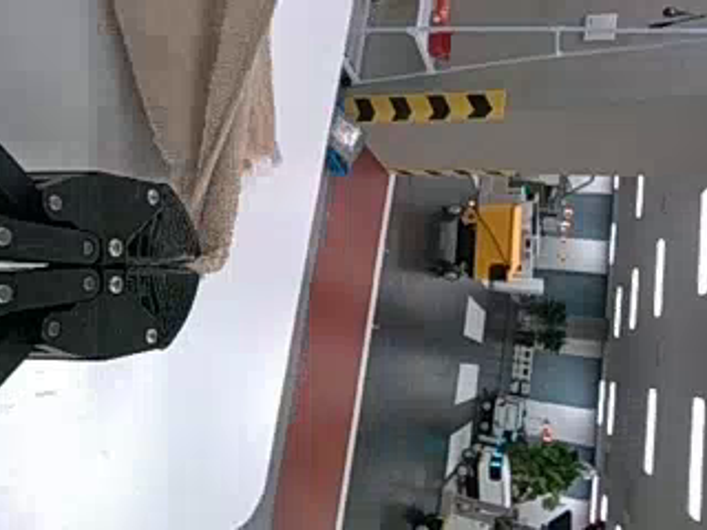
> depth from camera for the spot at (496, 255)
A. 2.38 meters B. 4.57 meters
B
> Need the closer of the spot at (478, 354) and the spot at (436, 109) to the camera.
A. the spot at (436, 109) B. the spot at (478, 354)
A
> Straight-line distance, the spot at (478, 354) to the spot at (496, 255)?
A. 23.95 meters B. 3.68 meters C. 6.87 meters D. 12.83 meters
B
> Pick the farther one: the spot at (272, 25) or the spot at (454, 140).
A. the spot at (454, 140) B. the spot at (272, 25)
A
> Checking: how far is the spot at (204, 391) from my camera right now?
A. 0.67 meters B. 0.41 meters
B
> What distance is the spot at (522, 98) from the camera at?
A. 6.62 meters B. 11.78 meters C. 3.72 meters D. 2.09 meters
D
